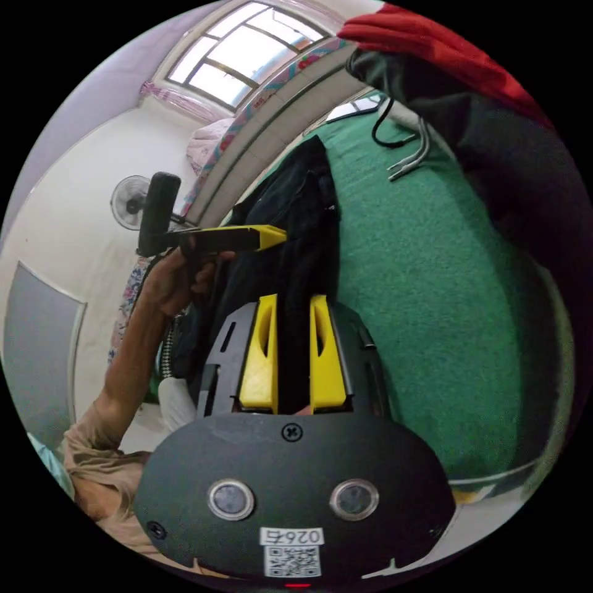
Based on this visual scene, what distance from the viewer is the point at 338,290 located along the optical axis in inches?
6.97

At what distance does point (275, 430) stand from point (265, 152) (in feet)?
5.133

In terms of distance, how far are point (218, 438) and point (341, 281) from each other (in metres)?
0.166

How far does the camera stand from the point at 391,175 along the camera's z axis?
0.164m

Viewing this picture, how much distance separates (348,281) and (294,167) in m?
0.306

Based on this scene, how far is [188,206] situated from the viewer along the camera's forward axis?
1457 millimetres

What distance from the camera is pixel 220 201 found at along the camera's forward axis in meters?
1.451

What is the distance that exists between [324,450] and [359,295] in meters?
0.138

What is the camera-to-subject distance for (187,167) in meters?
1.799

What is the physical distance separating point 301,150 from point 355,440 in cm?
46.5

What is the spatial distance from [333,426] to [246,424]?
1.10 inches

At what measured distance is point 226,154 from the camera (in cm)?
101.9

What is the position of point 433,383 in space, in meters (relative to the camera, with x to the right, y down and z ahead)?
(0.095, 0.058, 0.092)

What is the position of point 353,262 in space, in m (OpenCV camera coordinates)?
(0.057, -0.040, 0.174)

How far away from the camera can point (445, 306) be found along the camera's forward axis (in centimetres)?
10.0

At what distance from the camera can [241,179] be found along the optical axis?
1260mm

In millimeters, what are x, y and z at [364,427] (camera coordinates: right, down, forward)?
(22, 41, 45)

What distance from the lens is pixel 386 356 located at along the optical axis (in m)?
0.123
